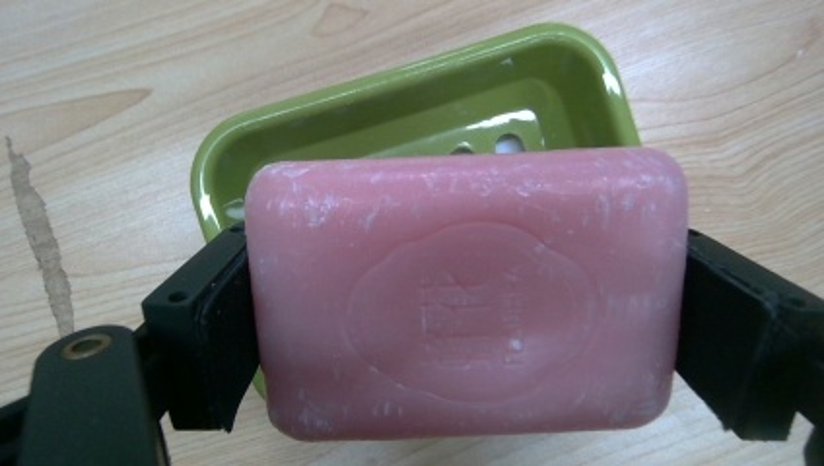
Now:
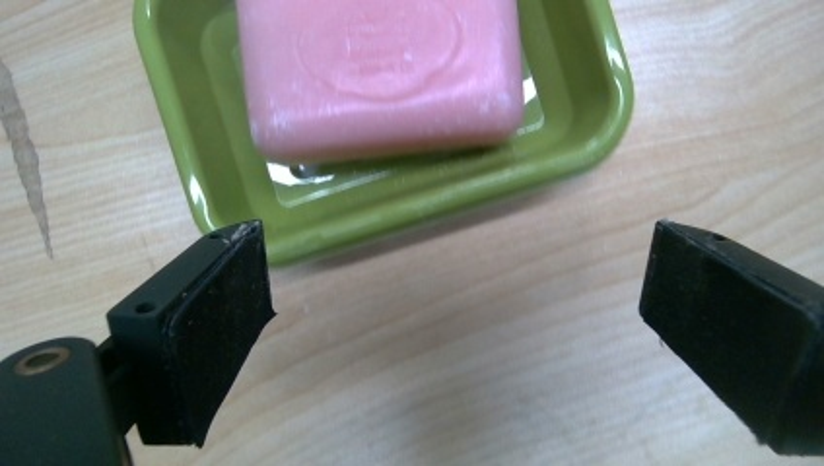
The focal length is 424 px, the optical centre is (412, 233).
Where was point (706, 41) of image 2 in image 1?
[721, 171]
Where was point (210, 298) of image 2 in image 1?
on the gripper
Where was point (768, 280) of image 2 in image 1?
on the gripper
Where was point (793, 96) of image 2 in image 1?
[800, 221]
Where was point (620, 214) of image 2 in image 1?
hidden
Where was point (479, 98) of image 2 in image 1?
moved
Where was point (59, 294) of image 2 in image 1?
hidden
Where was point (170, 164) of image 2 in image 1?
hidden
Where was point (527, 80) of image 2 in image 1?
hidden
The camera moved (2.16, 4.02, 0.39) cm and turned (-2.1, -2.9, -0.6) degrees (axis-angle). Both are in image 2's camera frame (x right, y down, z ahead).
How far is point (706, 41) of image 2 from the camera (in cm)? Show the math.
Match in image 1: (721, 171)
Lens distortion: small
Without the rotation = (721, 171) rotated by (2.1, 2.9, 0.6) degrees = (758, 156)
Parallax in y = 156 - 41 = 115 px
Pixels from centre = 156 - 233 = -77 px
Depth = (focal length * move down - pixels from centre * move ahead) / parallax = (424 * 4.02 - (-77) * 0.39) / 115 = (1704.48 - (-30.03)) / 115 = 1734.51 / 115 = 15.1 cm
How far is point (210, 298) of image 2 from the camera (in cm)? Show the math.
Match in image 1: it moves with the camera, so can't triangulate
Estimated depth ~ 7.3 cm
